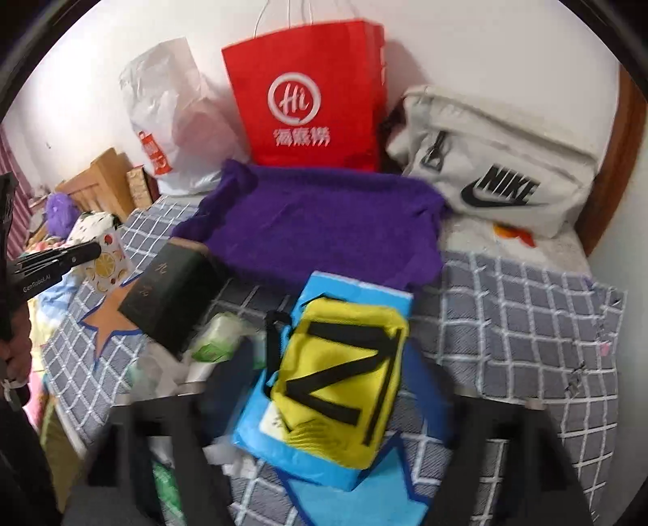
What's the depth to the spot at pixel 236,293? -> The spot at pixel 236,293 sits about 28.2 cm away.
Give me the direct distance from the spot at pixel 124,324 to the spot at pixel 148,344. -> Approximately 13.1 cm.
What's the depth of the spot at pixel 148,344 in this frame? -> 19.8 cm.
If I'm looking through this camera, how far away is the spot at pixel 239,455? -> That's 16.6 cm.
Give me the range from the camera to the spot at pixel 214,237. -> 34.7 cm from the camera.
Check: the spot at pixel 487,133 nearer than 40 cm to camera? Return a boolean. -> true
